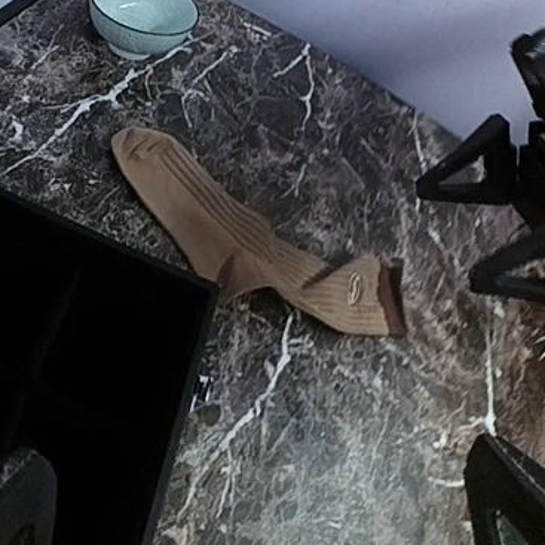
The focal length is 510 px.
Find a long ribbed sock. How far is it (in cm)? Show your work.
Location: (248, 248)
Edge pixels: (122, 174), (405, 332)
Size in the image = sqrt((405 - 122)**2 + (332 - 174)**2) = 324 px
Actual size ~ 27.5 cm
Distance from the camera = focal length * actual size / size in the image = 510 * 27.5 / 324 = 43.3 cm
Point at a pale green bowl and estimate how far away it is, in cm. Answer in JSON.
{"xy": [144, 11], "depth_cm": 50.0}
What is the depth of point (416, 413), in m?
0.385
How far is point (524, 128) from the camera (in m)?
0.717
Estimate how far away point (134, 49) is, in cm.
47.2
